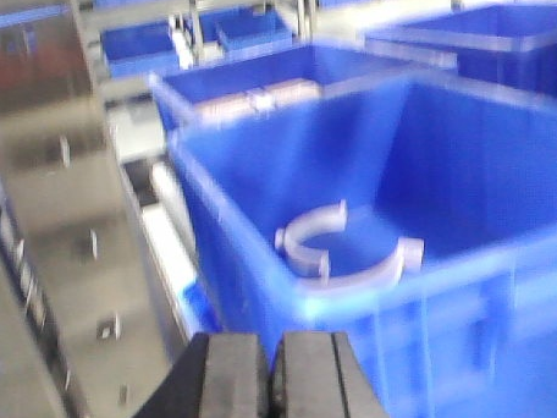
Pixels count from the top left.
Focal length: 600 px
Looking at this photo, is the point at [518, 40] or the point at [531, 331] farther from where the picture was taken? Reply in plain English.
Answer:
Of the point at [518, 40] and the point at [531, 331], the more remote from the camera is the point at [518, 40].
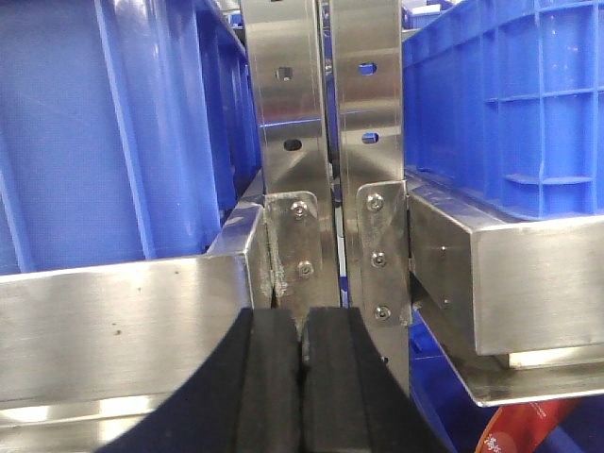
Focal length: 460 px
Looking at this photo, is the point at [391, 386] or the point at [523, 276] farther from where the picture was taken? Reply in plain English.
Answer:
Of the point at [391, 386] and the point at [523, 276], the more remote from the camera is the point at [523, 276].
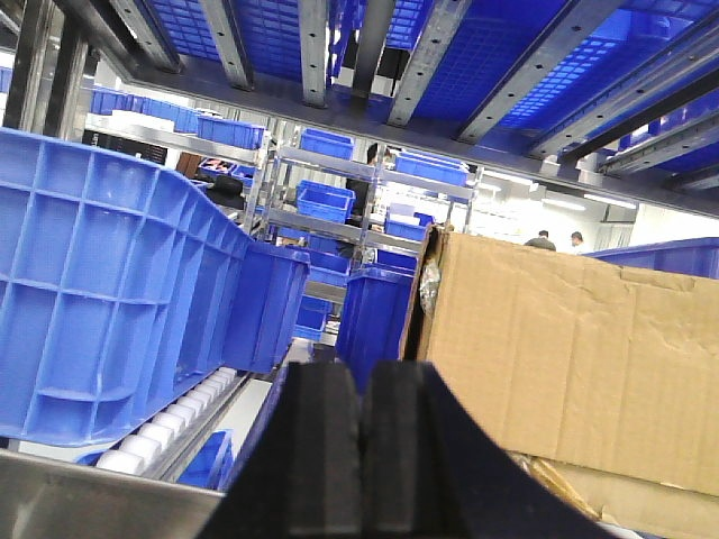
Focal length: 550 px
Looking at this photo, is the point at [370, 484] or the point at [27, 352] farther from where the picture was taken? Reply in plain English.
Answer:
Of the point at [370, 484] and the point at [27, 352], the more remote from the camera is the point at [27, 352].
